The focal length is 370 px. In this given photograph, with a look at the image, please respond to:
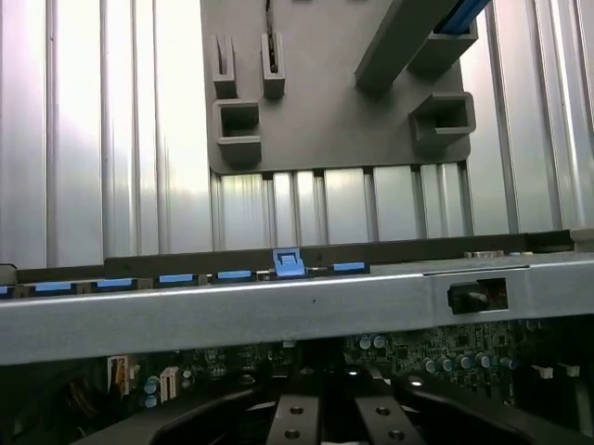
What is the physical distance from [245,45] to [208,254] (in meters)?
0.170

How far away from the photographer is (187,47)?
0.964ft

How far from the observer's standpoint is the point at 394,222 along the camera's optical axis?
0.956 feet

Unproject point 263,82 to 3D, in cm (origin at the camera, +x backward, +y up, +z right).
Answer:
(-27.8, 11.1, -2.5)

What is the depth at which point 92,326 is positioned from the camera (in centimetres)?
10.3

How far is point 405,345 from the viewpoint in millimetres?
261

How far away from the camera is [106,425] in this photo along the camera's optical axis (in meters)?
0.186

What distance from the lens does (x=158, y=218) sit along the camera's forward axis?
27.9 cm

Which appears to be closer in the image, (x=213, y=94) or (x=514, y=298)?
(x=514, y=298)

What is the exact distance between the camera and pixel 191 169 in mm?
284

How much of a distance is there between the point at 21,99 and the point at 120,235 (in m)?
0.131

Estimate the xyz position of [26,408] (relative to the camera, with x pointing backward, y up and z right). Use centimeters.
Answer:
(-16.1, -8.1, -12.0)

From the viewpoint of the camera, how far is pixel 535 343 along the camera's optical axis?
0.268 metres

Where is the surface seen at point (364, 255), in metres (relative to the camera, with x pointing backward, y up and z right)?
(-0.269, -0.021, 0.050)

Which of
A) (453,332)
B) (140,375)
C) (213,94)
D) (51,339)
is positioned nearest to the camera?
(51,339)

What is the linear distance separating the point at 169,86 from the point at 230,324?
24.5 centimetres

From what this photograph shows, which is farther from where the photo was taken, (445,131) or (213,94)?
(213,94)

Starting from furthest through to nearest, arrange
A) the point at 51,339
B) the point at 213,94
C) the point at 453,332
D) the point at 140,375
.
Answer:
1. the point at 213,94
2. the point at 453,332
3. the point at 140,375
4. the point at 51,339

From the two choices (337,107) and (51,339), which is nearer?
(51,339)

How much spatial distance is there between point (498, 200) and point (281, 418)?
0.286 meters

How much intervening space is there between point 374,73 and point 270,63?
0.079 meters

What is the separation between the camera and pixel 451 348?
26.4cm

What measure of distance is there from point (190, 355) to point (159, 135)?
0.550 ft
